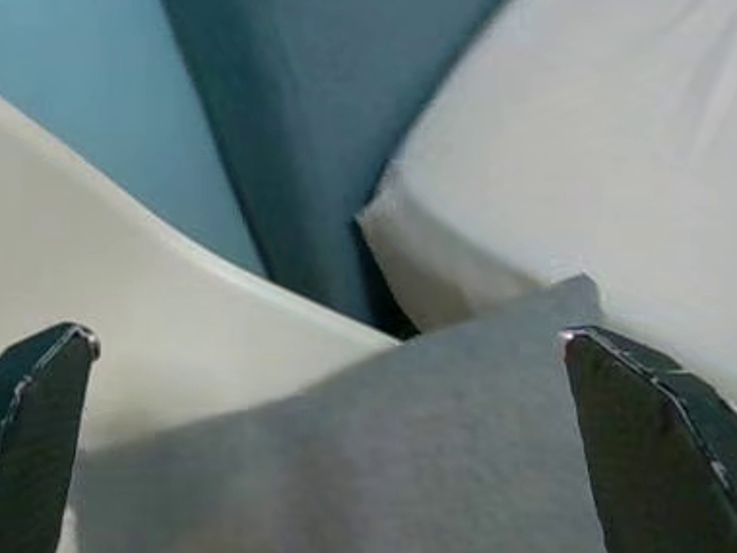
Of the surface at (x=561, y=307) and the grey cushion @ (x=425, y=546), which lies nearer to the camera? The grey cushion @ (x=425, y=546)
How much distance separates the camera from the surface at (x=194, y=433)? 14 inches
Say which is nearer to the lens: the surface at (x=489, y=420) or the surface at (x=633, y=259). The surface at (x=489, y=420)
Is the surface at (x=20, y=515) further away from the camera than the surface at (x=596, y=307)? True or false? False
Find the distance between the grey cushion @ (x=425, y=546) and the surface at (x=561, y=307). 5 inches
